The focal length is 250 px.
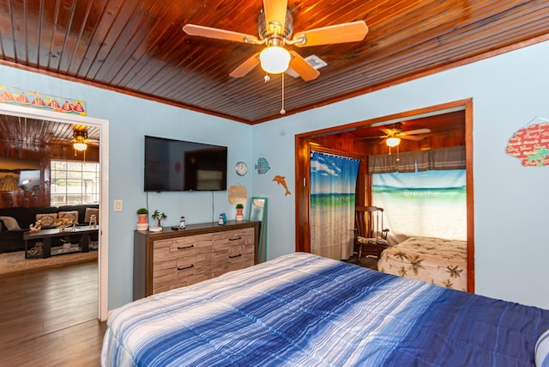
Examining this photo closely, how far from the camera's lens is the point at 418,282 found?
5.47ft

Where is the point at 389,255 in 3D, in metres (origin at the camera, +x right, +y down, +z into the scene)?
(1.47, 0.92, 3.14)

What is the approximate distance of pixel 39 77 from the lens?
7.63 ft

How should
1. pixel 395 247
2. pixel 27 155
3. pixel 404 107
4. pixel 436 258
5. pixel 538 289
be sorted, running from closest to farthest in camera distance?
1. pixel 538 289
2. pixel 404 107
3. pixel 436 258
4. pixel 395 247
5. pixel 27 155

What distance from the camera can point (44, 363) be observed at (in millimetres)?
1920

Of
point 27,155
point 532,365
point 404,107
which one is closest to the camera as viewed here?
point 532,365

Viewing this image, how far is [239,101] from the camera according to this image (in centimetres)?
312

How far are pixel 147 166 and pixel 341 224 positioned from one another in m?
3.25

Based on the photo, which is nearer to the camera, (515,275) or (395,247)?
(515,275)

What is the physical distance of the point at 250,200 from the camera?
3992 mm

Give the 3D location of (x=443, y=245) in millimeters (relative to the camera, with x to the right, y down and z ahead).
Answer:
(2397, 878, 3520)

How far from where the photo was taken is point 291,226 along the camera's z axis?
347cm

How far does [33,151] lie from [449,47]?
8.11 meters

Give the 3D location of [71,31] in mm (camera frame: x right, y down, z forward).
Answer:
(-1407, -1053, 1717)

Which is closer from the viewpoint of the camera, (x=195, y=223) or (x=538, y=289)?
(x=538, y=289)

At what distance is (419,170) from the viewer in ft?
14.1

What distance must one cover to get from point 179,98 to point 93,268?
10.9 ft

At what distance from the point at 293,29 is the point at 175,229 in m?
2.35

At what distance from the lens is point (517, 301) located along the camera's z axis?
1.86m

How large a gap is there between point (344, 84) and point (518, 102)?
1.40m

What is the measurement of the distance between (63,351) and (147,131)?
88.3 inches

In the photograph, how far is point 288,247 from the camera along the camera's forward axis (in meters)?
3.50

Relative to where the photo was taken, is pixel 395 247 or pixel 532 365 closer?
pixel 532 365
